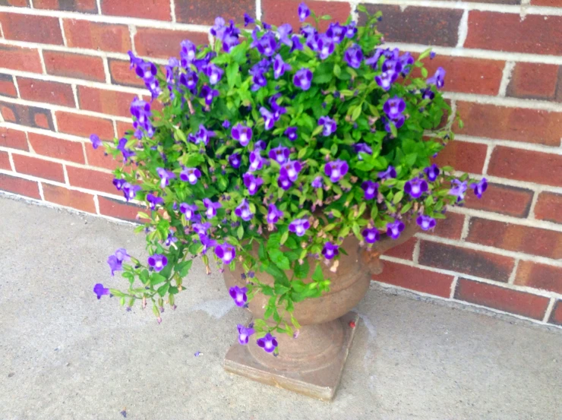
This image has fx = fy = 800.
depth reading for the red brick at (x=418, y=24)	5 feet
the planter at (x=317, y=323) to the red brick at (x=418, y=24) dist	2 feet
